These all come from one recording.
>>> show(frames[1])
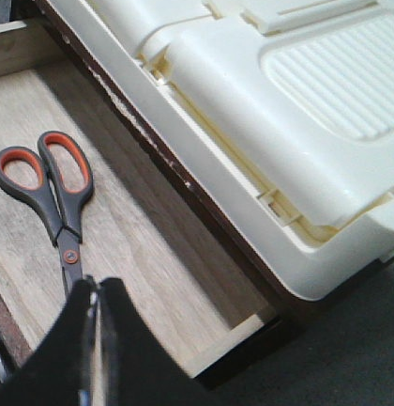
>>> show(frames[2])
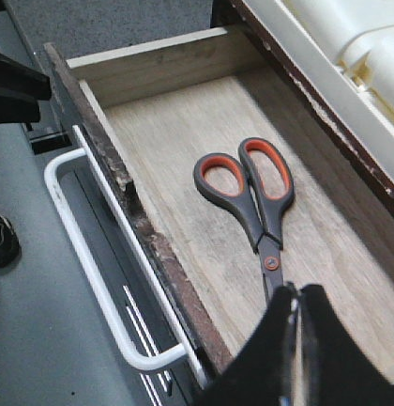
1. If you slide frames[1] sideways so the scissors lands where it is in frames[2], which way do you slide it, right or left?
right
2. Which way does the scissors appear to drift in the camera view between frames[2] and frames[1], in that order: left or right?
left
